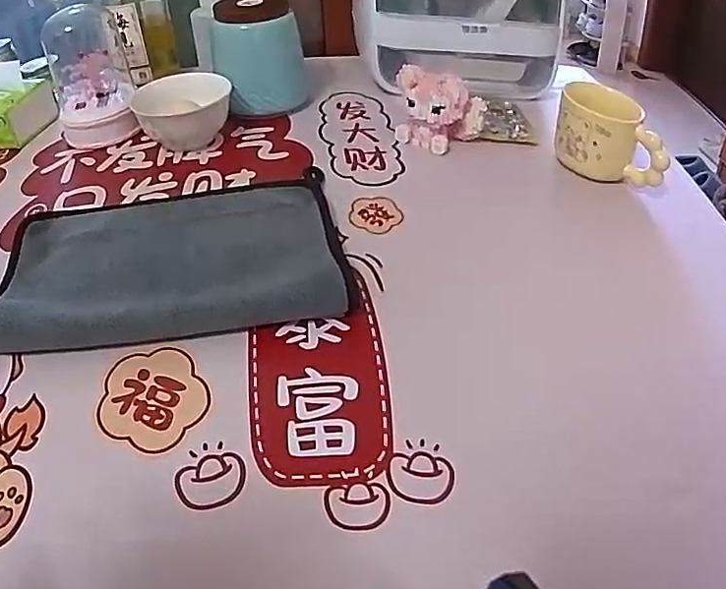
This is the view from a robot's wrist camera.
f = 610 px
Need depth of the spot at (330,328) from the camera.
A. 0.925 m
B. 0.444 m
B. 0.444 m

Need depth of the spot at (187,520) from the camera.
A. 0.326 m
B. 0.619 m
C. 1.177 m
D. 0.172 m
A. 0.326 m

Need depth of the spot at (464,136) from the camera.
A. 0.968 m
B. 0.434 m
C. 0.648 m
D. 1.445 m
C. 0.648 m

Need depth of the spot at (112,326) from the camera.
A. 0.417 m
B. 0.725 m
A. 0.417 m

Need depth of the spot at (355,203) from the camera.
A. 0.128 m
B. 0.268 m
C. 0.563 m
C. 0.563 m

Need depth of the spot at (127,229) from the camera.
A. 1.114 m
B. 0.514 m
B. 0.514 m

